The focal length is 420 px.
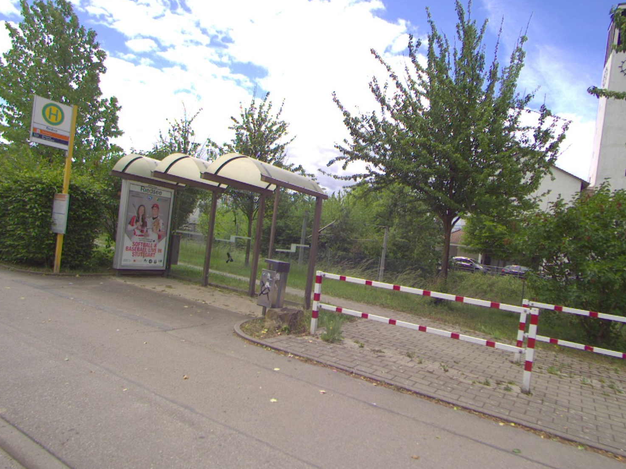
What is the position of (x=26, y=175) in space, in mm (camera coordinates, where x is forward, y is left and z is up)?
(9629, 6411, 1263)

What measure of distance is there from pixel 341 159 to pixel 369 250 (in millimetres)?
26374

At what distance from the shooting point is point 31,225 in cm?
926

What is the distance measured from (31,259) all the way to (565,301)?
38.1 feet

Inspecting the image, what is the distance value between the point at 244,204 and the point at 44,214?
832 cm

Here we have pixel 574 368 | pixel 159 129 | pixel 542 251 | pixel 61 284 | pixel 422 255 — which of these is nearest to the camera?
pixel 574 368

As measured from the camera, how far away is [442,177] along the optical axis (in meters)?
11.3

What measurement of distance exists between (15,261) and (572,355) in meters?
11.7

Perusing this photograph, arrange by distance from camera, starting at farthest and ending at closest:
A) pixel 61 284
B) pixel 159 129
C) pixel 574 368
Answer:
pixel 159 129
pixel 61 284
pixel 574 368

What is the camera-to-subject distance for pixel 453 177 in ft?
34.5

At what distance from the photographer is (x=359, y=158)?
11595mm

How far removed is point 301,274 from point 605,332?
38.3 ft

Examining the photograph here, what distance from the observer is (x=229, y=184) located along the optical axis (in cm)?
837

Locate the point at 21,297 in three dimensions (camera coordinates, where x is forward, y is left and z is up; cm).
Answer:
(669, 457, -96)

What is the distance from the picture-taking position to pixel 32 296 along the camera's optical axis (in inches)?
269

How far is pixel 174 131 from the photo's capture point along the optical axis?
22.0 metres

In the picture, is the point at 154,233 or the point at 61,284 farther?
the point at 154,233

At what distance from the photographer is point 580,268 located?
25.1ft

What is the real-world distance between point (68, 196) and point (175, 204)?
2478 mm

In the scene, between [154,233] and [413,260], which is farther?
[413,260]

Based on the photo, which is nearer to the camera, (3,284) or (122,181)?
(3,284)

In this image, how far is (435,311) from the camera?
10.6 meters

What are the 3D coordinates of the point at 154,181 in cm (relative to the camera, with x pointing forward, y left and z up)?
(1041, 387, 123)
